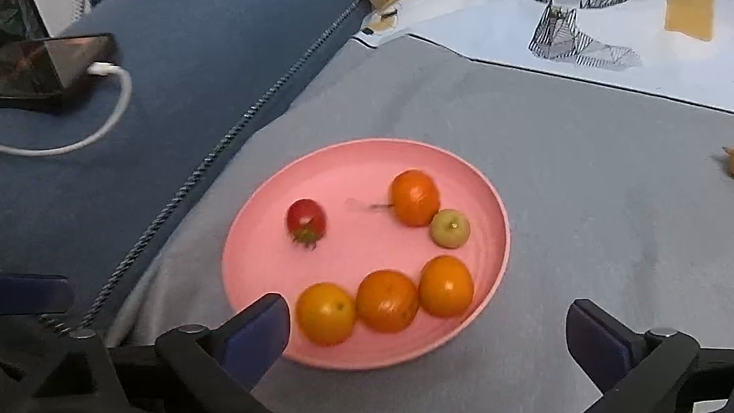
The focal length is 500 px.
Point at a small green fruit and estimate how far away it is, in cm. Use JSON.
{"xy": [449, 227], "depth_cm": 34.1}
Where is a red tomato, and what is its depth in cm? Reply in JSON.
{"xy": [305, 219], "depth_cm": 35.2}
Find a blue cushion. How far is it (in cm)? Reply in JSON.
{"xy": [167, 85], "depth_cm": 34.3}
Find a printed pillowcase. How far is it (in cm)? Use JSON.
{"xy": [666, 7], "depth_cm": 53.2}
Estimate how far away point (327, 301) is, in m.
0.291
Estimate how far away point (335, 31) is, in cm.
56.0
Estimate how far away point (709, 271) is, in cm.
31.4
